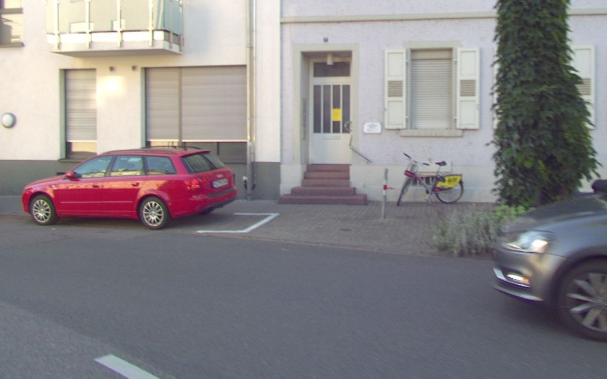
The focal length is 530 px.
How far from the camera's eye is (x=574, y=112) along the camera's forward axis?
6905 mm

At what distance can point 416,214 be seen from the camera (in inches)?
460

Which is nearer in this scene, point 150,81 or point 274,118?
point 274,118

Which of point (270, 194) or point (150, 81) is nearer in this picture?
point (270, 194)

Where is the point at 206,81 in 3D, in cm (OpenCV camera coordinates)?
(-246, -269, 1370)

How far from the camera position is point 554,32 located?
6866mm

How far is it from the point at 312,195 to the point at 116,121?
557 centimetres

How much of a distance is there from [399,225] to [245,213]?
13.0 ft

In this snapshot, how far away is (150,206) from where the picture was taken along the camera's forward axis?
10.1 m

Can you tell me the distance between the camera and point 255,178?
13347mm

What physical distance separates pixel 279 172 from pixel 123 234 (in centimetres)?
399

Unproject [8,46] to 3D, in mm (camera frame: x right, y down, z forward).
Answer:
(-7992, -3822, 15065)

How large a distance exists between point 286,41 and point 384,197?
4.98m

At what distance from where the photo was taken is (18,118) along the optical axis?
15.0m

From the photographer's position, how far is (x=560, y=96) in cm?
684

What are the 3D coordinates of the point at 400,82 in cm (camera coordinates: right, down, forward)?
(230, -246, 1228)

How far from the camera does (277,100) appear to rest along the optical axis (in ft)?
42.7

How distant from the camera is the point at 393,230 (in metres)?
9.75

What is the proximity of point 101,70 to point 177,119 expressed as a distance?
7.76 feet

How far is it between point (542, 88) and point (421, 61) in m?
5.60

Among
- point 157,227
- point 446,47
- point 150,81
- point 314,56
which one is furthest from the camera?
point 150,81

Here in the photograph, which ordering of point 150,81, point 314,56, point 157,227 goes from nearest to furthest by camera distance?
point 157,227, point 314,56, point 150,81
